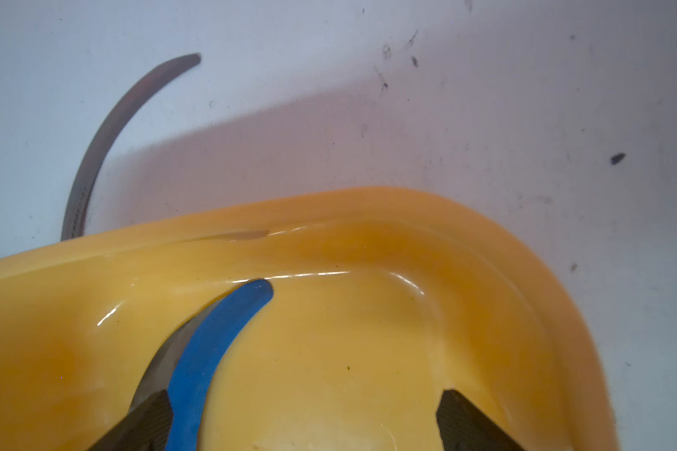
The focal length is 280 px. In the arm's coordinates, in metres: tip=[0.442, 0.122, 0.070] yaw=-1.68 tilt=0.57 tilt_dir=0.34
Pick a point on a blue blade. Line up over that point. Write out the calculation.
Blue blade: pixel (204, 356)
Spot straight below the gripper: (336, 356)
Offset right in the picture ≈ -0.072 m
Offset up in the picture ≈ -0.004 m
Picture right, in the arm's axes = (cos(yaw), sin(yaw)) = (cos(-1.68), sin(-1.68)) = (-0.109, -0.994)
Picture up, in the arm's axes = (-sin(yaw), cos(yaw)) = (0.994, -0.109)
Move = offset right × picture right + offset up × picture up = -0.072 × (-0.109, -0.994) + (-0.004) × (0.994, -0.109) = (0.004, 0.072) m
New position = tip + move = (0.442, 0.122) + (0.004, 0.072) = (0.446, 0.194) m
Distance to move = √(0.004² + 0.072²) = 0.072 m
Already lined up (within 0.02 m)? 0.072 ≥ 0.02, so no
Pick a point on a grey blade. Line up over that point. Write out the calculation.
Grey blade: pixel (113, 137)
Spot straight below the gripper: (336, 356)
Offset right in the picture ≈ -0.153 m
Offset up in the picture ≈ 0.122 m
Picture right, in the arm's axes = (cos(yaw), sin(yaw)) = (cos(-1.68), sin(-1.68)) = (-0.109, -0.994)
Picture up, in the arm's axes = (-sin(yaw), cos(yaw)) = (0.994, -0.109)
Move = offset right × picture right + offset up × picture up = -0.153 × (-0.109, -0.994) + 0.122 × (0.994, -0.109) = (0.138, 0.139) m
New position = tip + move = (0.442, 0.122) + (0.138, 0.139) = (0.580, 0.261) m
Distance to move = √(0.138² + 0.139²) = 0.196 m
Already lined up (within 0.02 m)? 0.196 ≥ 0.02, so no
